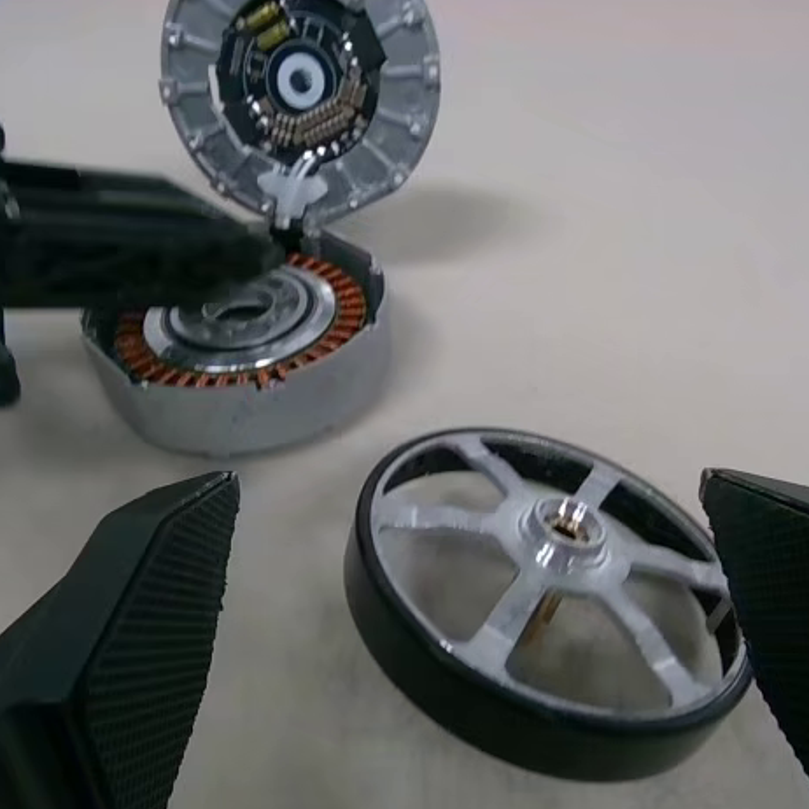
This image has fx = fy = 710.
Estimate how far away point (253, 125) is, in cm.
23.8
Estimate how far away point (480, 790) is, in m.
0.133
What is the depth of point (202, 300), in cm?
18.5
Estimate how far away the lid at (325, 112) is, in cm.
23.8
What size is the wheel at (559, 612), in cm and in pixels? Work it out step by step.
Actual span ≈ 7.7 cm
Endpoints: (356, 511), (736, 701)
Span in the image = √((736 − 356)² + (701 − 511)²) = 425 px
